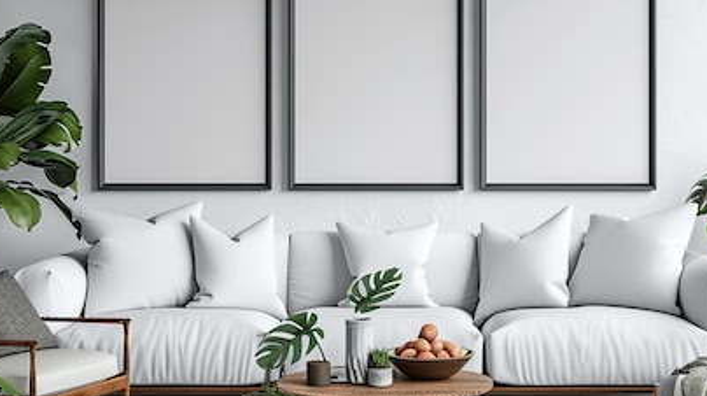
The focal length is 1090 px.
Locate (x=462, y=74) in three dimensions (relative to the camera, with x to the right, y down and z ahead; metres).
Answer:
(0.59, -0.66, 5.84)

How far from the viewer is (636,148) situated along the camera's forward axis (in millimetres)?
5853

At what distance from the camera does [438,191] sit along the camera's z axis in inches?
232

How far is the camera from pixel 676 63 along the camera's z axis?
5.88 meters

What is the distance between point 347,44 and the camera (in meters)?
5.87

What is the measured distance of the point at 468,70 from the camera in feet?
19.3

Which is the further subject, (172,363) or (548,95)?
(548,95)

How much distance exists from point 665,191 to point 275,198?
212 centimetres

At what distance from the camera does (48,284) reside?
4.86m

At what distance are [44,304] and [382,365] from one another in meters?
1.79

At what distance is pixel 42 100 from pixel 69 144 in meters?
0.39

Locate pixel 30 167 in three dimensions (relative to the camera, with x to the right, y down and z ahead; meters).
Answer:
(-1.74, -0.17, 5.92)

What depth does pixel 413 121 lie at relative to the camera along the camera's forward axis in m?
5.87

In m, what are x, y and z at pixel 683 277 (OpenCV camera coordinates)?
(1.55, 0.37, 5.08)

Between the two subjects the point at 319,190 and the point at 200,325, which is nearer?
the point at 200,325

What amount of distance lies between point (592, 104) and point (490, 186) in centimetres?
71

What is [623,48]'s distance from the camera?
585 cm

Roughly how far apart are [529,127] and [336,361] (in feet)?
5.95

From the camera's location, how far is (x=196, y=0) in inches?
232

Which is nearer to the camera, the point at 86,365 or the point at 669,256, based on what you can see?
the point at 86,365

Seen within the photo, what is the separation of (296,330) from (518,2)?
274 cm
